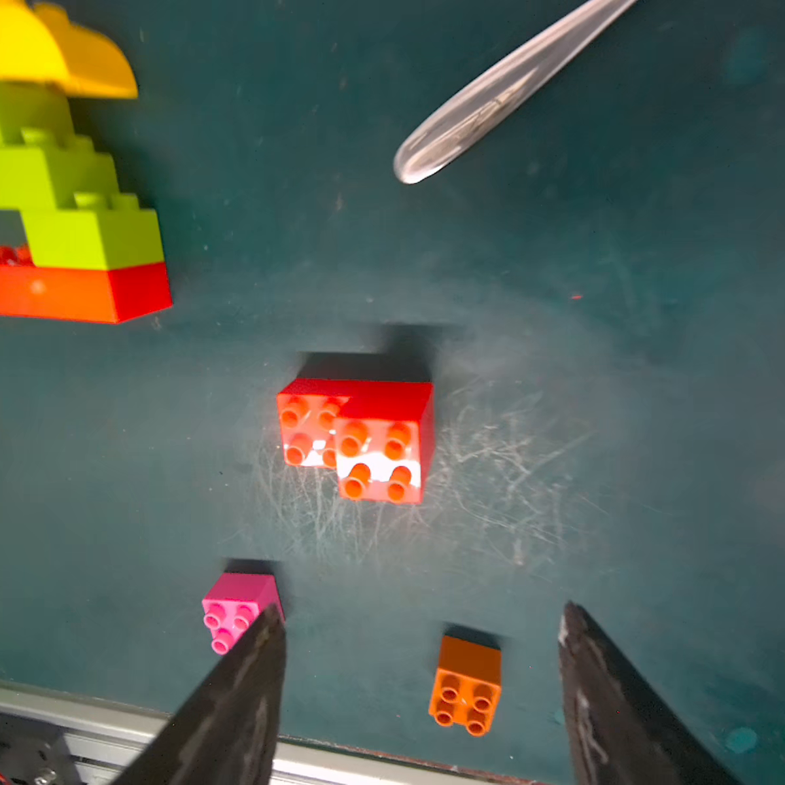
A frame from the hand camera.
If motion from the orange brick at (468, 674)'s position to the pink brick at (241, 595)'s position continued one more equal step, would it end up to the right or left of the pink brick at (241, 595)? left
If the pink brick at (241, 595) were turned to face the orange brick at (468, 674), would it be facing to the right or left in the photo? right
